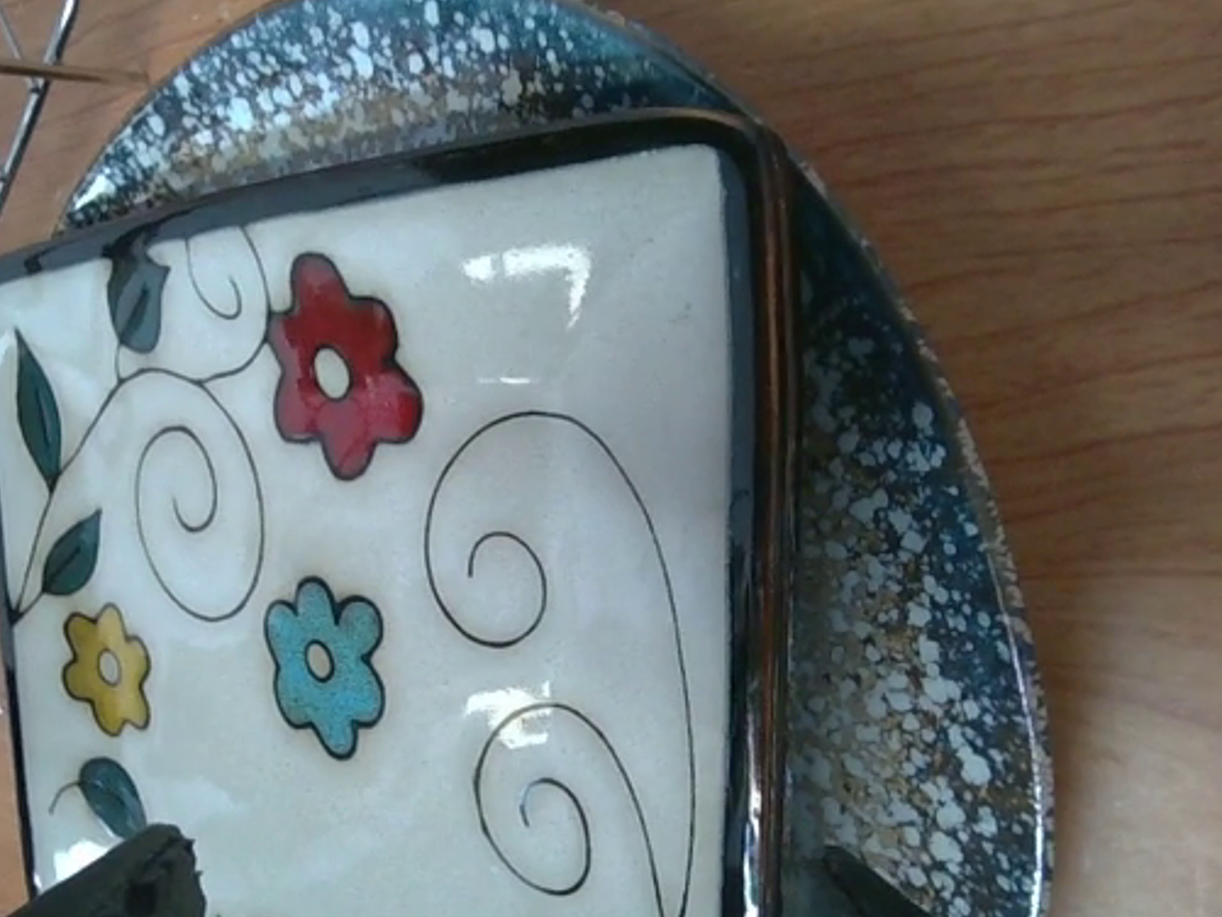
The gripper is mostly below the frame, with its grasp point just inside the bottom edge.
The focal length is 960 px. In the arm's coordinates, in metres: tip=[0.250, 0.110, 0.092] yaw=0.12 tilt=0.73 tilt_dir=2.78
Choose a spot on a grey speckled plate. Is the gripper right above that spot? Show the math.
Grey speckled plate: at (915, 679)
Spot straight below the gripper: (712, 742)
Gap right in the image: about 0.019 m
Gap up in the image: about 0.006 m
Image right, in the arm's axes = (cos(yaw), sin(yaw)) = (cos(0.12), sin(0.12)) = (0.993, 0.120)
Image up, in the arm's axes = (-sin(yaw), cos(yaw)) = (-0.120, 0.993)
Move = gap right * image right + gap up * image up = 0.019 * (0.993, 0.120) + 0.006 * (-0.120, 0.993) = (0.018, 0.008) m
New position = tip + move = (0.250, 0.110) + (0.018, 0.008) = (0.268, 0.118) m
Length of the move = sqrt(0.018^2 + 0.008^2) = 0.01970 m
Lined up (within 0.02 m)? 0.01970 < 0.02, so yes
